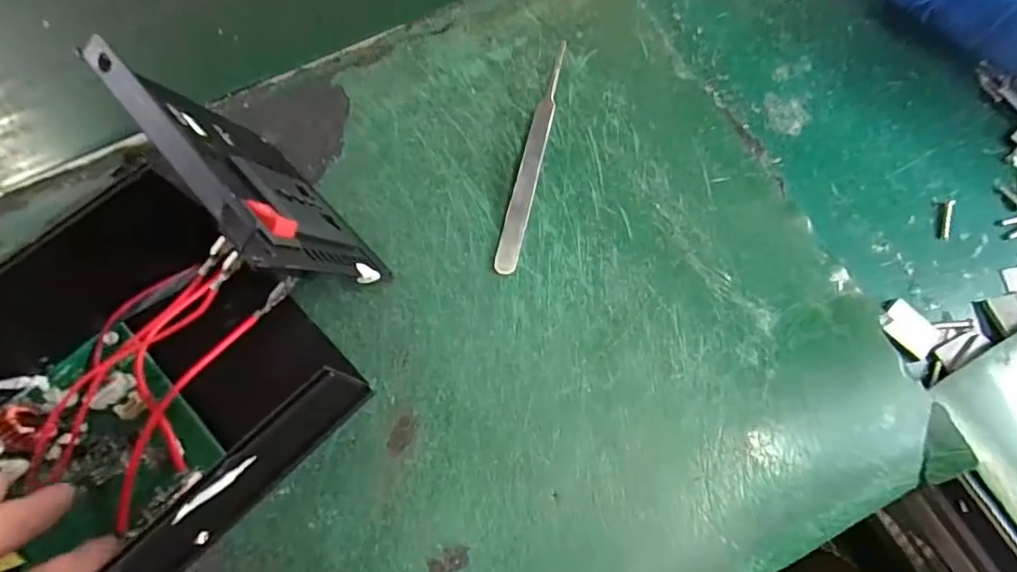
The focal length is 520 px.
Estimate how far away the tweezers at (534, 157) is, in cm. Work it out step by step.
Opposite edges: (562, 40), (503, 275)
True size parallel to the image plane ≈ 11.2 cm
Size in pixels = √((562 - 503)² + (275 - 40)²) = 242 px
Depth = focal length × true size / size in pixels = 520 × 11.2 / 242 = 24.1 cm
